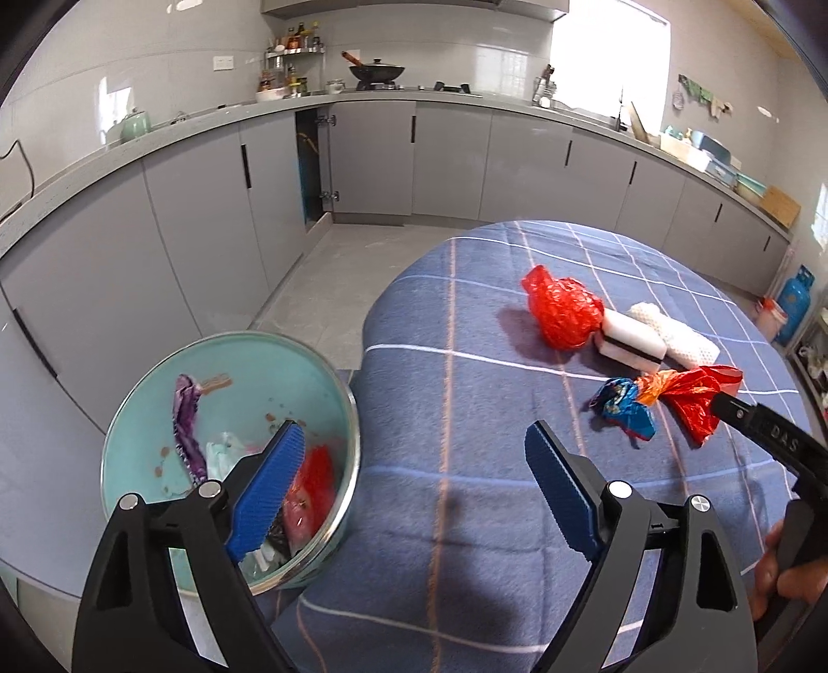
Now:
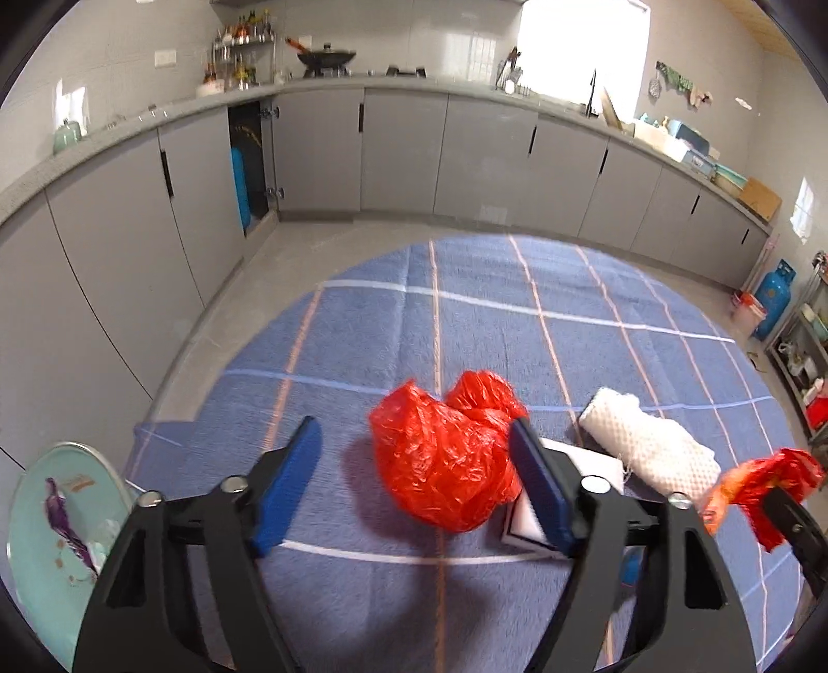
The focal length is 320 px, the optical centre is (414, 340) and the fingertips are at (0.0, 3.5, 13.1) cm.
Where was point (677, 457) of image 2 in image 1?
[689, 341]
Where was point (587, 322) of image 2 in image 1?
[622, 275]
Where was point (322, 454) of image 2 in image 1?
[486, 315]
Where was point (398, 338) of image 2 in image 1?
[512, 267]
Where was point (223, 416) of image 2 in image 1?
[413, 296]
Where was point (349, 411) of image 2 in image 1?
[495, 297]
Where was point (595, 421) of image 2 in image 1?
[634, 315]
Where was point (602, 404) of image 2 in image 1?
[637, 306]
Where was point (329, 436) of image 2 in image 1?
[487, 307]
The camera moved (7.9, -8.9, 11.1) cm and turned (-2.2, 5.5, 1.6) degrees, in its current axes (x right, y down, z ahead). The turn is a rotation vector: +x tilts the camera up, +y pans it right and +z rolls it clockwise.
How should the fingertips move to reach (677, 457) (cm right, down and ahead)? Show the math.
Same point in image 1: (689, 341)
Lens distortion: too large to triangulate
Depth ~ 13.9 cm
Right of the camera ~ 16.5 cm
Down from the camera ~ 7.3 cm
Offset = (right, down, depth) - fingertips = (16.5, 7.3, 13.9) - (0.0, 3.5, 13.1) = (16.5, 3.8, 0.8) cm
Between the fingers? no
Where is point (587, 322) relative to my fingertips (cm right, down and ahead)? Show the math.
Same point in image 1: (622, 275)
Lens distortion: too large to triangulate
Depth ~ 25.5 cm
Right of the camera ~ 15.4 cm
Down from the camera ~ -1.6 cm
Offset = (right, down, depth) - fingertips = (15.4, -1.6, 25.5) - (0.0, 3.5, 13.1) = (15.4, -5.1, 12.4) cm
Between the fingers? no
